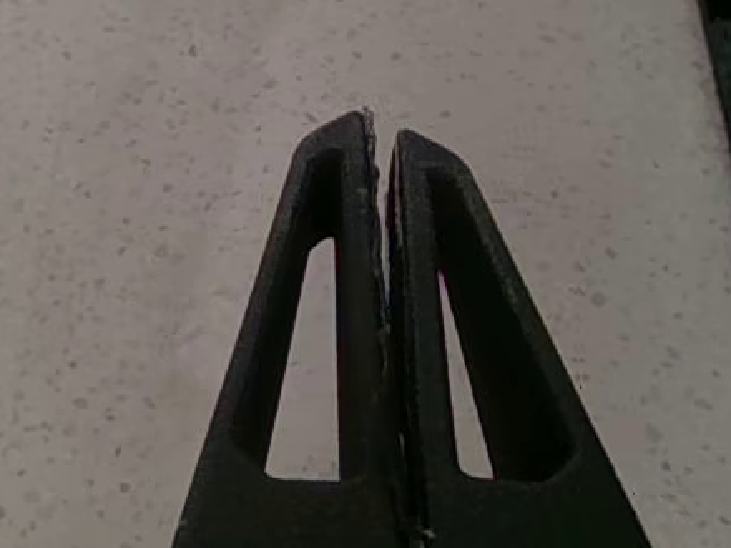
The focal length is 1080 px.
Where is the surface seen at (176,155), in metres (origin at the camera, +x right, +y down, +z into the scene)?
(-0.059, -0.037, 0.327)

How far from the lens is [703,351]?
1.025 ft

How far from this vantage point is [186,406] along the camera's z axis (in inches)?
11.46

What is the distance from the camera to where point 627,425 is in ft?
0.99

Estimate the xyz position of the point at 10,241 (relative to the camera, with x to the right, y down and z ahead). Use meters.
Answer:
(-0.105, -0.010, 0.308)

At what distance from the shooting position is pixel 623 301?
318 millimetres

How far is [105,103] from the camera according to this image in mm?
333

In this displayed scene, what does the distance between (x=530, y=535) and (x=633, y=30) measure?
0.31m

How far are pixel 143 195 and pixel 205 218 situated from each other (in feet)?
0.07

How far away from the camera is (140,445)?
0.28 metres

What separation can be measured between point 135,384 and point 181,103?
0.10 m

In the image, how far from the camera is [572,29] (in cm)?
36.3

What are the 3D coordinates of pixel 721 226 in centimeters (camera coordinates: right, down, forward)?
(10.5, -1.5, 33.1)

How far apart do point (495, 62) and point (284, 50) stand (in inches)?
2.72

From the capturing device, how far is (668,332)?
0.31 meters

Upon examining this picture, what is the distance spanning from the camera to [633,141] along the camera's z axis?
13.51 inches

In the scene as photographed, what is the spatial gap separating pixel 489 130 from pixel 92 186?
125 millimetres
